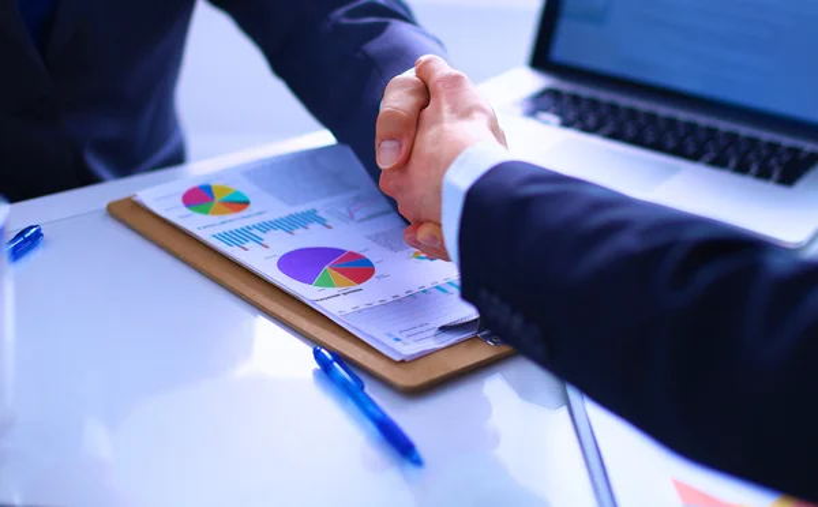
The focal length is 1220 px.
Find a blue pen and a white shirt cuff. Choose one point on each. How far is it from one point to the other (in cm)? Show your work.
Blue pen: at (366, 402), depth ~ 83.0 cm
White shirt cuff: at (462, 186), depth ~ 82.1 cm
Gap across the image ~ 16.1 cm
Depth gap = 83.0 - 82.1 = 0.9 cm
Straight-line distance = sqrt(gap across the image**2 + depth gap**2) = sqrt(16.1**2 + 0.9**2) = 16.1 cm
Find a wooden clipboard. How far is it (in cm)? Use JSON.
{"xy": [301, 312], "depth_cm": 91.6}
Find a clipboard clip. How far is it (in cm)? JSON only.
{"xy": [477, 331], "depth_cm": 90.9}
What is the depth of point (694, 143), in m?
1.25
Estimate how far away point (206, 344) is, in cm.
88.7
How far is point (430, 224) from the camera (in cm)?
93.2
